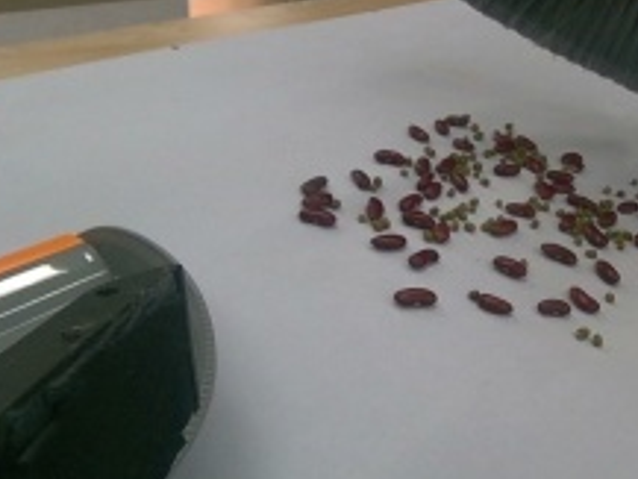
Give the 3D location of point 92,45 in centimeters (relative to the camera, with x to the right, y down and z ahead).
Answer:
(-16.1, -14.1, 51.4)

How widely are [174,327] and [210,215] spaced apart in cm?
22.0

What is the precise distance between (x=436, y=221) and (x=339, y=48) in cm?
24.2

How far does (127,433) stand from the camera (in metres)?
0.077

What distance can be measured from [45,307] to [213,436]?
80 millimetres

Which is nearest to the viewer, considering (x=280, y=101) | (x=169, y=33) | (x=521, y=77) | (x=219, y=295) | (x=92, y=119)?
(x=219, y=295)

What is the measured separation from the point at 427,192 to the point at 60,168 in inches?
6.90

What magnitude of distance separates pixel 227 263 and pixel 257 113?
147 mm

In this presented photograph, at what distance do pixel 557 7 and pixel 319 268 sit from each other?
8.15 inches

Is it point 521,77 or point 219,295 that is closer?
point 219,295

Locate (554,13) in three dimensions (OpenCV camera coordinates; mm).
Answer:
(132, -127, 347)

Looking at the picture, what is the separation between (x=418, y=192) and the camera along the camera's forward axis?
33.0cm

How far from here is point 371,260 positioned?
0.922 ft

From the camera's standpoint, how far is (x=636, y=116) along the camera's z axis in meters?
0.434

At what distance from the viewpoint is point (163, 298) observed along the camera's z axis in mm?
86

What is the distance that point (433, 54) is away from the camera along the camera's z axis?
1.666 feet

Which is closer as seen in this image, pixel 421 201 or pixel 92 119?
pixel 421 201

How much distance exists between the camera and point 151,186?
323mm

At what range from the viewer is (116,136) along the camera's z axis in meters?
0.360

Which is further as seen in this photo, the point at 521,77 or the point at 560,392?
the point at 521,77

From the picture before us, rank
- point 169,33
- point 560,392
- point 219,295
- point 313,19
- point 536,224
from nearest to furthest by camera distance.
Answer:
point 560,392, point 219,295, point 536,224, point 169,33, point 313,19

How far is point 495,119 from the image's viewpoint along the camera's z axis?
0.413 metres

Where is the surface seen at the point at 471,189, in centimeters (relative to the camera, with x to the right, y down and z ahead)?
(8.2, -2.7, 33.5)
